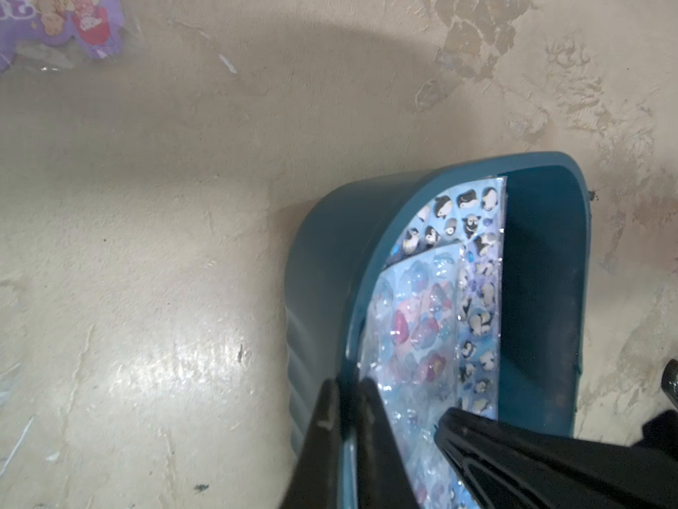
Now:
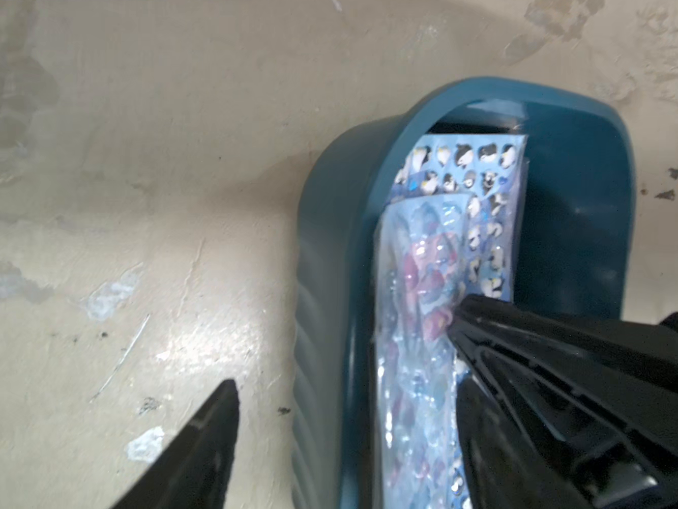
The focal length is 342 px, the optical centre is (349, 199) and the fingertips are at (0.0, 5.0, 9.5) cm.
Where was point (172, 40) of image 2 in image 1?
[35, 122]
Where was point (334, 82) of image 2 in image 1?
[233, 146]
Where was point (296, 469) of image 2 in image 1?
out of view
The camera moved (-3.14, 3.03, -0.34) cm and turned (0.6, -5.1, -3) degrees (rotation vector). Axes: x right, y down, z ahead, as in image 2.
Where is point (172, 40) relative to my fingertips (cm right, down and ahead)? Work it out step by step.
Same point in image 1: (35, 122)
Lens distortion: small
Without the rotation = (35, 122) rotated by (-0.6, 5.1, 3) degrees = (92, 117)
Shift in x = 92 − 172 = -80 px
Pixels from centre = 92 − 349 = -257 px
Depth = (focal length × move right − pixels from centre × move ahead) / shift = (342 × (-3.14) − (-257) × (-0.34)) / (-80) = (-1073.88 − 87.38) / (-80) = -1161.26 / (-80) = 14.5 cm
Right of the camera ≈ -7.5 cm
Down from the camera ≈ -6.3 cm
From the fingertips = (right, down, depth) − fingertips = (-7.5, -6.3, 14.5) − (0.0, 5.0, 9.5) = (-7.5, -11.3, 5.0) cm
Between the fingers? no
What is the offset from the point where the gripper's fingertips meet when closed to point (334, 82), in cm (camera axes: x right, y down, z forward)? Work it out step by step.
Same point in image 1: (233, 146)
Lens distortion: small
Without the rotation = (233, 146) rotated by (-0.6, 5.1, 3) degrees = (269, 146)
Shift in x = 269 − 334 = -65 px
Pixels from centre = 269 − 349 = -80 px
Depth = (focal length × move right − pixels from centre × move ahead) / shift = (342 × (-3.14) − (-80) × (-0.34)) / (-65) = (-1073.88 − 27.2) / (-65) = -1101.08 / (-65) = 16.9 cm
Right of the camera ≈ -0.7 cm
Down from the camera ≈ -5.4 cm
From the fingertips = (right, down, depth) − fingertips = (-0.7, -5.4, 16.9) − (0.0, 5.0, 9.5) = (-0.7, -10.4, 7.4) cm
Between the fingers? no
